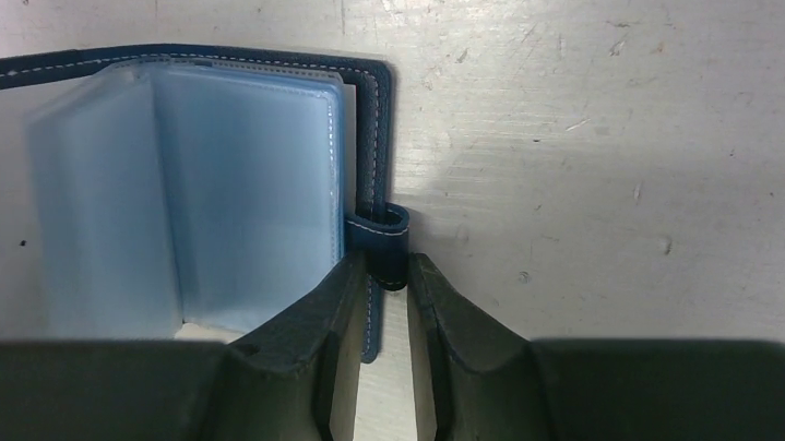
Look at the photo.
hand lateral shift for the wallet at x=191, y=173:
Left: 6.3 cm.
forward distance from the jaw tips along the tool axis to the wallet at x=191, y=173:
2.5 cm.
